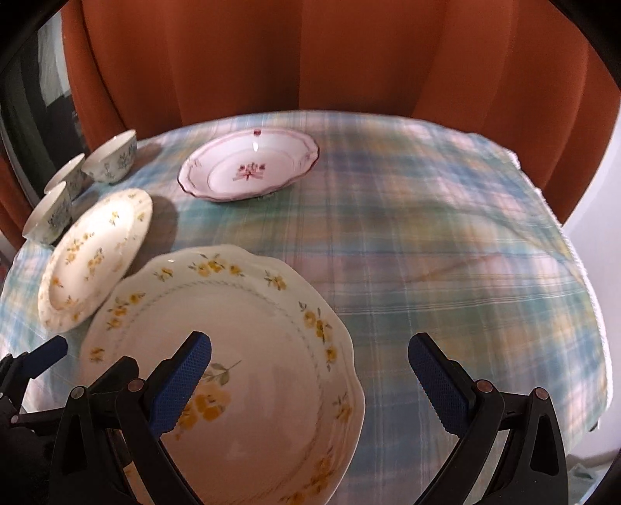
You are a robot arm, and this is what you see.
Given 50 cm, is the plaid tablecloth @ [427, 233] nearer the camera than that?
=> yes
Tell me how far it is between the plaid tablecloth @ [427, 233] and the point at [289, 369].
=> That's roughly 18.7 cm.
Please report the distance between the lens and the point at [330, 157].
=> Its depth is about 31.4 cm.
